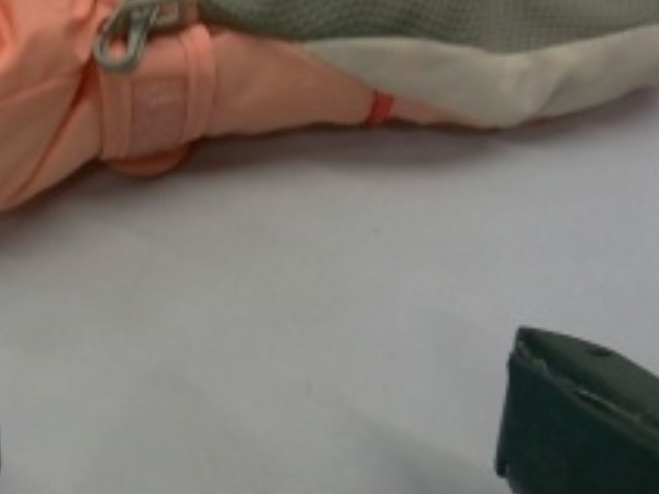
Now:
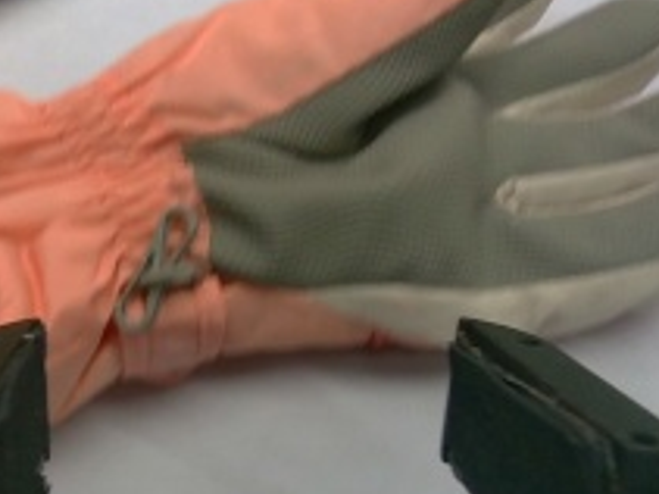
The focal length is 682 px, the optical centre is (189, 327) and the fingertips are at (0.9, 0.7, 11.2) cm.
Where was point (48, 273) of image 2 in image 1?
[17, 7]
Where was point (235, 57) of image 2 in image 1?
out of view
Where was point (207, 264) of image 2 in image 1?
[195, 2]
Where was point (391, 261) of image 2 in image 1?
[393, 9]
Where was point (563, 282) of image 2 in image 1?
[577, 42]
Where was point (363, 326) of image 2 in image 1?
[366, 90]
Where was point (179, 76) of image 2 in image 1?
out of view
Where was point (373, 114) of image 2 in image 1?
out of view
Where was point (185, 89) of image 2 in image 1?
out of view
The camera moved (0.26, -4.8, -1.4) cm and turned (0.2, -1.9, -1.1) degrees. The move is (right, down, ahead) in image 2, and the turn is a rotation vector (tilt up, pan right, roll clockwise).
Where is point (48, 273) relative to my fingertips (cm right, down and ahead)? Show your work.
Match in image 1: (17, 7)
Lens distortion: small
Without the rotation = (17, 7) rotated by (-0.2, 1.9, 1.1) degrees = (47, 9)
Disparity in y = 9 − 273 = -264 px
Pixels from centre = 9 − 327 = -318 px
Depth = (focal length × move down − pixels from centre × move ahead) / disparity = (682 × (-4.8) − (-318) × (-1.4)) / (-264) = (-3273.6 − 445.2) / (-264) = -3718.8 / (-264) = 14.1 cm
Right of the camera = (x − centre x) × depth / focal length = (48 − 189) × 14.1 / 682 = -2.9 cm
Down from the camera = (y − centre y) × depth / focal length = (273 − 327) × 14.1 / 682 = -1.1 cm
From the fingertips = (right, down, depth) − fingertips = (-2.9, -1.1, 14.1) − (0.9, 0.7, 11.2) = (-3.8, -1.8, 2.9) cm
Is that point where the fingertips would close? no
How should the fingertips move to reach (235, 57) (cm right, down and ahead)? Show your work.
Match in image 1: out of view, so can't triangulate
Depth ≈ 15.4 cm
Right of the camera = (x − centre x) × depth / focal length = (235 − 189) × 15.4 / 682 = 1.0 cm
Down from the camera = (y − centre y) × depth / focal length = (57 − 327) × 15.4 / 682 = -6.1 cm
From the fingertips = (right, down, depth) − fingertips = (1.0, -6.1, 15.4) − (0.9, 0.7, 11.2) = (0.1, -6.8, 4.2) cm
Is that point where the fingertips would close? no
